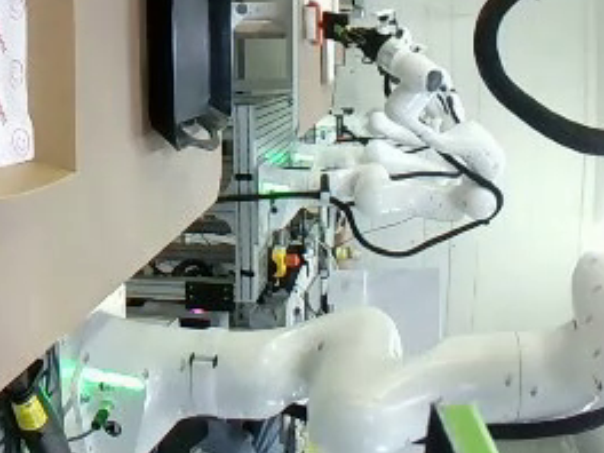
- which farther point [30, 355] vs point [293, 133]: point [293, 133]
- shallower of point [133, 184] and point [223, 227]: point [133, 184]
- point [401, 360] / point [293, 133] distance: 2041 mm
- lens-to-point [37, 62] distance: 504 mm
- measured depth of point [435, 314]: 3168 mm
